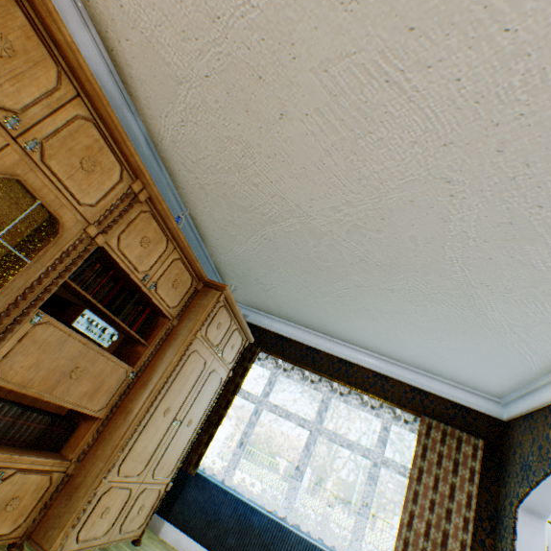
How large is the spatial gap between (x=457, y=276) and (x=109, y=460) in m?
3.32

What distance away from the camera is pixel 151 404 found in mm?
2824

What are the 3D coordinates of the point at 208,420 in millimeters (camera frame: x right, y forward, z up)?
(-945, 4366, -2066)

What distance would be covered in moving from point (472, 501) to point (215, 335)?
3.51m

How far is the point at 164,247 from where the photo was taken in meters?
2.78

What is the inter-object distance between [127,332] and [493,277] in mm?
3223

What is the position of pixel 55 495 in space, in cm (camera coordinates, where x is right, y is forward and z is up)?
(-174, 244, -174)

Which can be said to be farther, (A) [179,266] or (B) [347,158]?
(A) [179,266]

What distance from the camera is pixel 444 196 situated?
2079mm

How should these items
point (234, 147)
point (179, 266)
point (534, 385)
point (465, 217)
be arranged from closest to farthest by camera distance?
point (465, 217) < point (234, 147) < point (179, 266) < point (534, 385)

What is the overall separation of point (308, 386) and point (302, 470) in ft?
3.63

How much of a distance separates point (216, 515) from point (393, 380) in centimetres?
292

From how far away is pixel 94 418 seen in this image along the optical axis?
2713mm

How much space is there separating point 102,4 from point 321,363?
453 cm

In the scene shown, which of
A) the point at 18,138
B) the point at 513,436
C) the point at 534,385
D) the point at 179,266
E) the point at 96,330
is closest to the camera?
the point at 18,138

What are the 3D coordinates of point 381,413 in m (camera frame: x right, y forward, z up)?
(1.50, 4.30, -1.95)

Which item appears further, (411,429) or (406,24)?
(411,429)

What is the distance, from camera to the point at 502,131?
1638 mm

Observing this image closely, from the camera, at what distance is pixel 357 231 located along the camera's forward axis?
2.72 metres

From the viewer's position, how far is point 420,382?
4.32 m

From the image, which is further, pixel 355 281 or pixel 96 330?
pixel 355 281

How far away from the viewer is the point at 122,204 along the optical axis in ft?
7.43

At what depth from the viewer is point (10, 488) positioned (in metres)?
2.11
